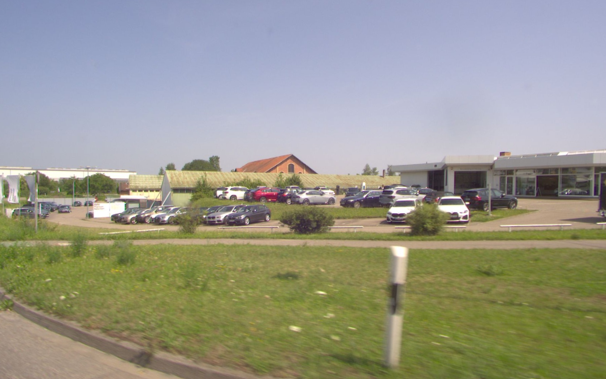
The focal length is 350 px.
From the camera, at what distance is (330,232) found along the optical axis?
16.4 m

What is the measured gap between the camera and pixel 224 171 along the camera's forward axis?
231 feet

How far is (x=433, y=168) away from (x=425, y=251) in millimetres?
54096

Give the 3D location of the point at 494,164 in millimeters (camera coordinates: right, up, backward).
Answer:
(24681, 3028, -45802)

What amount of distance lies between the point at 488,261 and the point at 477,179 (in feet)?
172

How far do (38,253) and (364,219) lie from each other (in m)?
20.2

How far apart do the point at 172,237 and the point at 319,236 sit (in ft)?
19.7

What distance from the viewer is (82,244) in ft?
27.8

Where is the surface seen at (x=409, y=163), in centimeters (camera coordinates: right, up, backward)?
(1995, 460, -6647)

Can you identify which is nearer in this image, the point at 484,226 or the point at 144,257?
the point at 144,257

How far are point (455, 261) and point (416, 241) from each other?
4.40 metres

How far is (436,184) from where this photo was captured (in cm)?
6959

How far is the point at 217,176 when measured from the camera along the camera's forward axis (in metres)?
67.2

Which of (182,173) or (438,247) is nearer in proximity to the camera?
(438,247)

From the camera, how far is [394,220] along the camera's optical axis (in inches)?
855

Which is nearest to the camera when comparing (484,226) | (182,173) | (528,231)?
(528,231)

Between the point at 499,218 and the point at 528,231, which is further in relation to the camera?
the point at 499,218

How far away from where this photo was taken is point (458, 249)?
1086 cm

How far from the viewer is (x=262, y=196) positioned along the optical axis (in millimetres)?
36772

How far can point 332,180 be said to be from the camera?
77.0 m

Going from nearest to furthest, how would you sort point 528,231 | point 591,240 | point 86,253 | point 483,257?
point 86,253
point 483,257
point 591,240
point 528,231

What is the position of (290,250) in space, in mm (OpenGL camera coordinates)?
(-409, -1843, -11133)

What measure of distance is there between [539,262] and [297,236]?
8.85m
